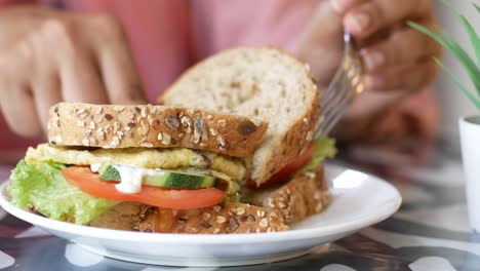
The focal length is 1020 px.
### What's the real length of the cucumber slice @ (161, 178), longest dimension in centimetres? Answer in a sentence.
A ruler laid along the cucumber slice @ (161, 178) would read about 5.1 centimetres.

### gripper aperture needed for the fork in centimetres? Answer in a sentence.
For the fork, the width is 2.2 centimetres.

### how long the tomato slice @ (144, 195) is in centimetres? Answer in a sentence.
The physical length of the tomato slice @ (144, 195) comes to roughly 6.8 centimetres.

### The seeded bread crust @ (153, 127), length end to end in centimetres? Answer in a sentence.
Measured end to end, the seeded bread crust @ (153, 127) is approximately 9.9 centimetres.

